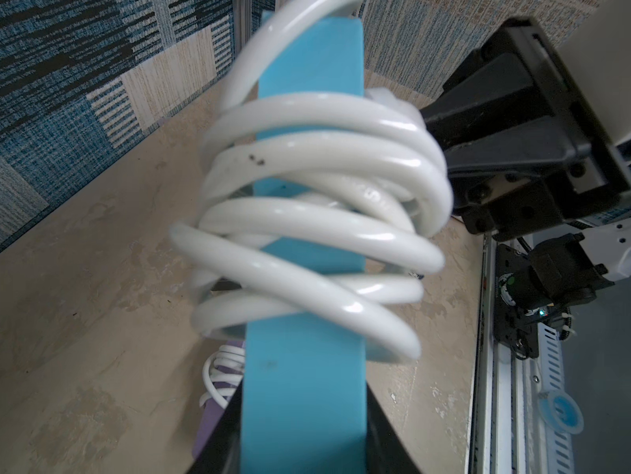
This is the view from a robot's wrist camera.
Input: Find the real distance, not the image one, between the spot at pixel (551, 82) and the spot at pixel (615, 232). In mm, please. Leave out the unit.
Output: 370
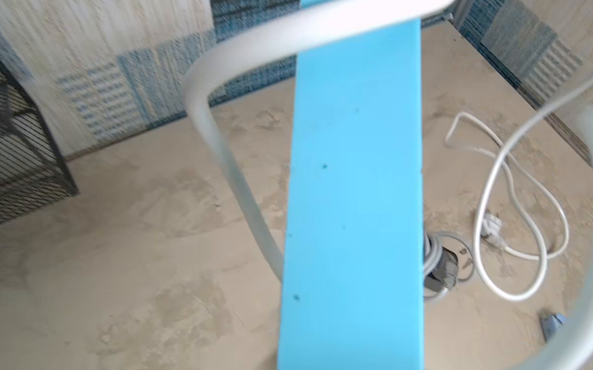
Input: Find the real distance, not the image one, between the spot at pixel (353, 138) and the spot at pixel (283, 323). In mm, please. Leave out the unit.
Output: 44
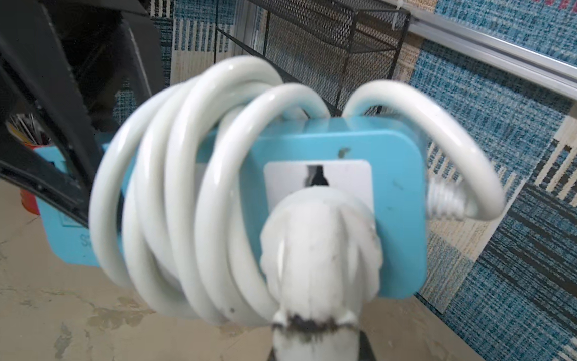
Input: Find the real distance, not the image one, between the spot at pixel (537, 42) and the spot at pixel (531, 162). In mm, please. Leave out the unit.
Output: 142
